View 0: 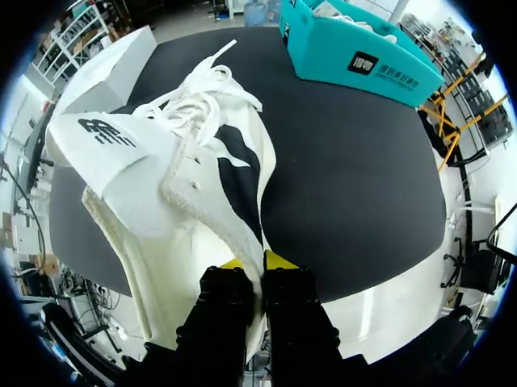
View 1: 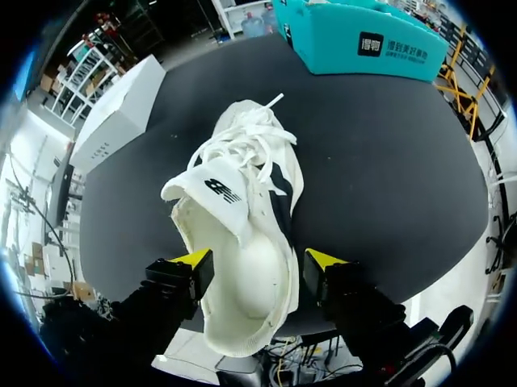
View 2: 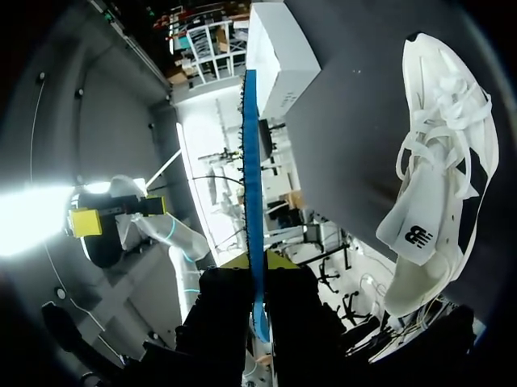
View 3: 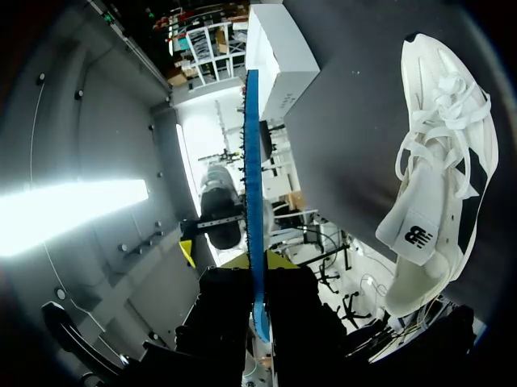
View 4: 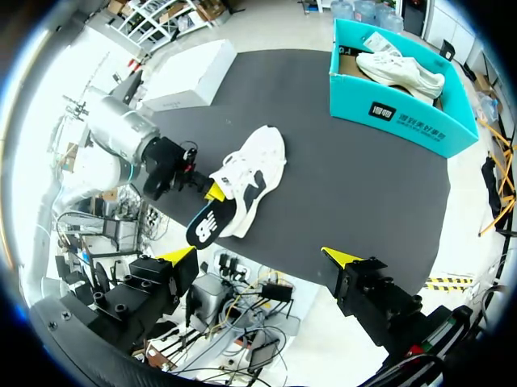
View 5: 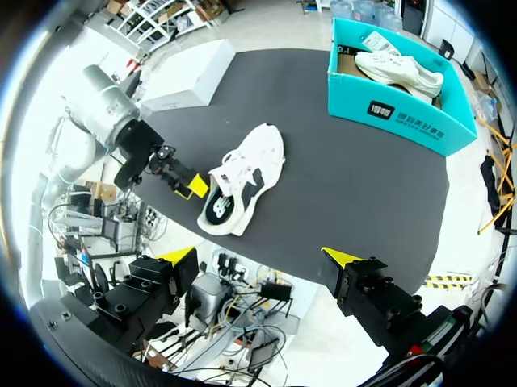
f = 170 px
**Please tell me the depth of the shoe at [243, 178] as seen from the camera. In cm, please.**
about 34.4cm

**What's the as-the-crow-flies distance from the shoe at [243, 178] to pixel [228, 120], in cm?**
about 24.8cm

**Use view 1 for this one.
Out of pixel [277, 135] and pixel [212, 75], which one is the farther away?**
pixel [212, 75]

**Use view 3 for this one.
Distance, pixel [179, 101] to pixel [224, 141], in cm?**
about 205.9cm

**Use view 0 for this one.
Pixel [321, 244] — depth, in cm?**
about 23.3cm

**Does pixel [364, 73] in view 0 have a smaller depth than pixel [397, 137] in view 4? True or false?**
true

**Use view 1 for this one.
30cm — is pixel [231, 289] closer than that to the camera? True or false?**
true

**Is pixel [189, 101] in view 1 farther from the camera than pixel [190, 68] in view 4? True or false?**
false

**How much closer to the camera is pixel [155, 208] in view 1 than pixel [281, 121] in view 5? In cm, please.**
17.1cm

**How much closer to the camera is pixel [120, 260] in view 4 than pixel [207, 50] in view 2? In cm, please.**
73.4cm

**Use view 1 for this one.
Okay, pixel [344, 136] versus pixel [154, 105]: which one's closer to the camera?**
pixel [344, 136]

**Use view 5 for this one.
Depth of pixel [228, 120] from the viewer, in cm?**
about 49.0cm

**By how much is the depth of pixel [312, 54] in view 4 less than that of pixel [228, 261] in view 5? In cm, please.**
64.5cm

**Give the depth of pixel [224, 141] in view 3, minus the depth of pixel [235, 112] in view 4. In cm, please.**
342.5cm

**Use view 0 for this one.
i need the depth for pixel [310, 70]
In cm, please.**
about 26.5cm

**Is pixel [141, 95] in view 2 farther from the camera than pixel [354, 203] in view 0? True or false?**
true

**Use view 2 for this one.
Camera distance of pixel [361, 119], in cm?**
about 25.3cm

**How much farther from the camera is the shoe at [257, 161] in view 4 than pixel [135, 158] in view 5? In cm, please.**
13.9cm

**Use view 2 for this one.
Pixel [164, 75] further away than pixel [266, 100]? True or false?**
true

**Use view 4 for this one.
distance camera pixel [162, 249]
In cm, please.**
about 150.7cm

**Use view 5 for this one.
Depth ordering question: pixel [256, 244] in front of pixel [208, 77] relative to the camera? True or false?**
true

